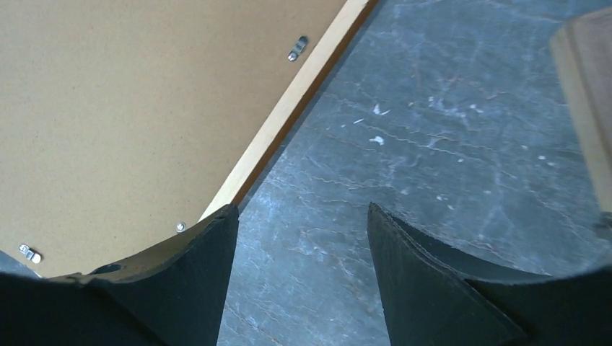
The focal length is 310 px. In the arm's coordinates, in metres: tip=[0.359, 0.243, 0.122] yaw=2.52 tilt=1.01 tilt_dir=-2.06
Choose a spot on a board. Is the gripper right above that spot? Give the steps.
Board: at (156, 95)
Where the gripper would land: (329, 209)
Error right in the picture ≈ -0.166 m
Error up in the picture ≈ 0.108 m
Picture right, in the arm's axes = (cos(yaw), sin(yaw)) = (cos(2.52), sin(2.52)) = (-0.813, 0.582)
Picture up, in the arm's axes = (-sin(yaw), cos(yaw)) = (-0.582, -0.813)
Move = error right · picture right + error up · picture up = -0.166 · (-0.813, 0.582) + 0.108 · (-0.582, -0.813) = (0.072, -0.184) m
Goal = tip + move = (0.359, 0.243) + (0.072, -0.184) = (0.431, 0.059) m
Distance to move = √(0.072² + (-0.184)²) = 0.198 m
Lined up (within 0.02 m)? 0.198 ≥ 0.02, so no
